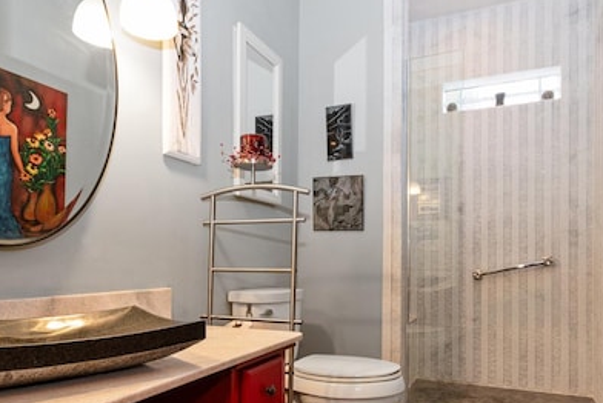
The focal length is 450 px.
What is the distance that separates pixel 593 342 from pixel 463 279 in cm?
87

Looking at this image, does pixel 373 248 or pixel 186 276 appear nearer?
pixel 186 276

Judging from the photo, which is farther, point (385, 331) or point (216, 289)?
point (385, 331)

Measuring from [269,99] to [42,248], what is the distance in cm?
148

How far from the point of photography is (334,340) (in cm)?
251

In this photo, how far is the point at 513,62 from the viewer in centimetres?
312

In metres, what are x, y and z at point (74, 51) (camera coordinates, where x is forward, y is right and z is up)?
(1.39, -0.67, 0.44)

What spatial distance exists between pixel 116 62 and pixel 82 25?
0.14 meters

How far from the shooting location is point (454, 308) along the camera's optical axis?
3.11 m

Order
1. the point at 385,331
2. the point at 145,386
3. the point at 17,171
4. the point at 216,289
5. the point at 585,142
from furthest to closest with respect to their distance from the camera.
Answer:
the point at 585,142, the point at 385,331, the point at 216,289, the point at 17,171, the point at 145,386

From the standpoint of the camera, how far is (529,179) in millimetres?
3009

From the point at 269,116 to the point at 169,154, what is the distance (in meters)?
0.84

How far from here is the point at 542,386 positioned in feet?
9.31

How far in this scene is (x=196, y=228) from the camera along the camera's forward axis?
1875 mm

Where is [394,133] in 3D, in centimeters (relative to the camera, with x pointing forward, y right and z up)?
(249, 52, 37)

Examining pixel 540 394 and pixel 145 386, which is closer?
pixel 145 386

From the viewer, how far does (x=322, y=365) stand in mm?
1932

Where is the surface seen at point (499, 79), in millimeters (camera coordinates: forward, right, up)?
(3159, 1387, 845)

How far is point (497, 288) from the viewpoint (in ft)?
9.95

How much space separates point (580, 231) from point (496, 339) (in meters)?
0.90

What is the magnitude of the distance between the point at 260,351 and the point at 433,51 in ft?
9.21

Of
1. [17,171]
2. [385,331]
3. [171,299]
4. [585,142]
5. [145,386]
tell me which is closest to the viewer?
[145,386]

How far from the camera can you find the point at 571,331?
281cm
